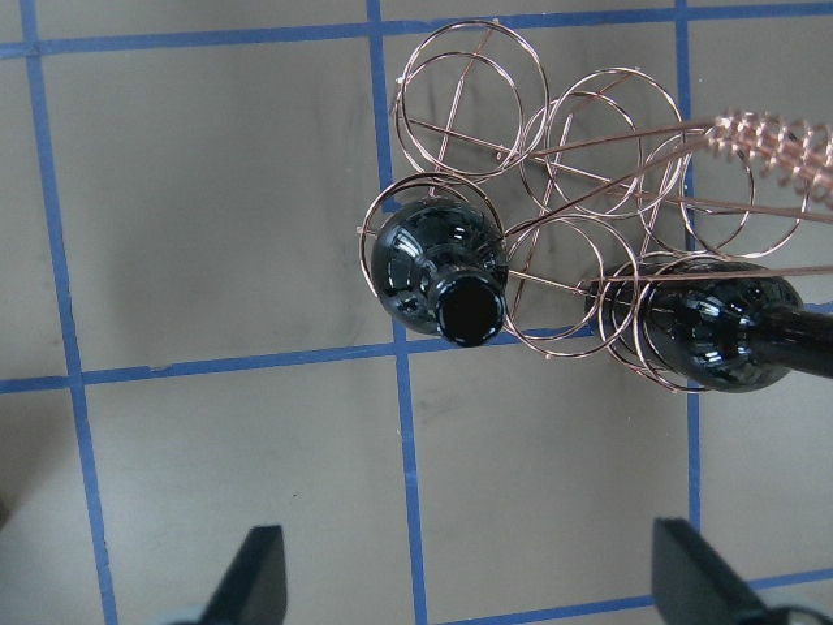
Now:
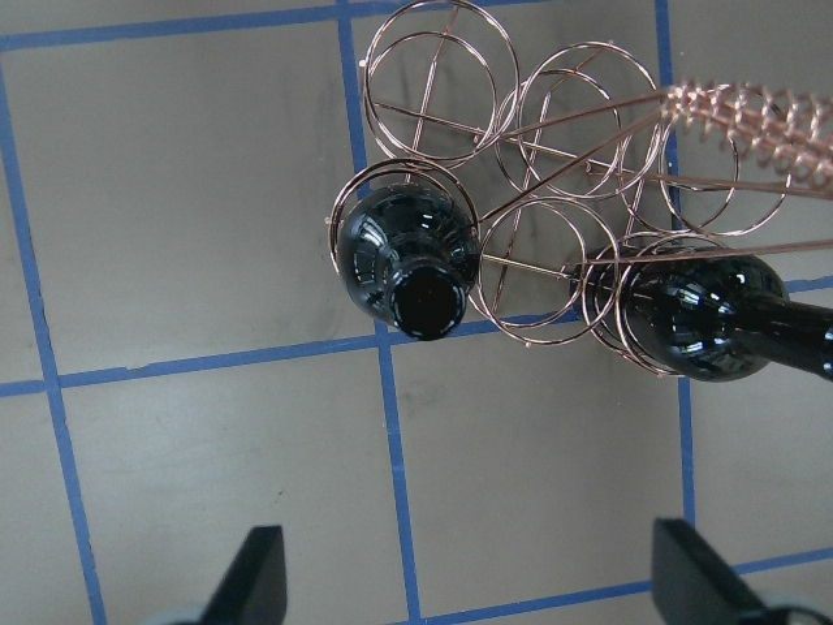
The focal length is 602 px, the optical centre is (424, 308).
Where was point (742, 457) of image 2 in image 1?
[748, 475]
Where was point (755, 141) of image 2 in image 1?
[795, 170]
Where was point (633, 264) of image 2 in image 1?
[652, 282]
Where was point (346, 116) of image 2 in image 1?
[374, 129]
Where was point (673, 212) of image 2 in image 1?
[691, 233]
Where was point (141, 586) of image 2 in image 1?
[153, 584]
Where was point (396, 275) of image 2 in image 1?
[440, 284]
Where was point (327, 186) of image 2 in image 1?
[354, 197]
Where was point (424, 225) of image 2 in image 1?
[458, 237]
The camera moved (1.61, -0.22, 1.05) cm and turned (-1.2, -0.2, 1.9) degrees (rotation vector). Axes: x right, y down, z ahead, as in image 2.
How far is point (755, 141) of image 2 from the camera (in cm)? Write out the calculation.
In image 1: (795, 170)
Lens distortion: small
With the camera's turn undone = (795, 170) rotated by (1.2, 0.2, -1.9) degrees = (795, 144)
Parallax in x = 795 - 755 = 40 px
Pixels from centre = 795 - 424 = 371 px
Depth = (focal length · move right - pixels from centre · move ahead) / parallax = (602 · 1.61 - 371 · 1.05) / 40 = (969.22 - 389.55) / 40 = 579.67 / 40 = 14.5 cm
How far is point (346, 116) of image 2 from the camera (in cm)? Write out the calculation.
In image 1: (374, 129)
Lens distortion: small
With the camera's turn undone = (374, 129) rotated by (1.2, 0.2, -1.9) degrees = (370, 117)
Parallax in x = 370 - 346 = 24 px
Pixels from centre = 370 - 424 = -54 px
Depth = (focal length · move right - pixels from centre · move ahead) / parallax = (602 · 1.61 - (-54) · 1.05) / 24 = (969.22 - (-56.7)) / 24 = 1025.92 / 24 = 42.7 cm
